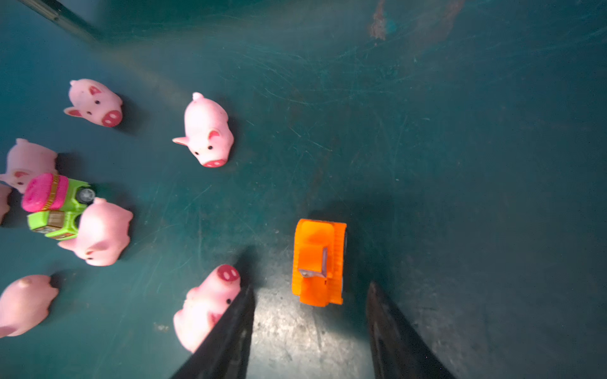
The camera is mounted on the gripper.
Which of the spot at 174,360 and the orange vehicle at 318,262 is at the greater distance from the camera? The spot at 174,360, it's more distant.
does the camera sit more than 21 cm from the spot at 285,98 No
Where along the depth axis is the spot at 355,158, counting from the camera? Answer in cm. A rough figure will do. I'd say 14 cm.
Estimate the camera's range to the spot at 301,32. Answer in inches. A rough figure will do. About 7 in from the camera.
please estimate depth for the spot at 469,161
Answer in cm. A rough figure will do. That's 13 cm.
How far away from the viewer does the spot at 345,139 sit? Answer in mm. I'd estimate 146 mm.
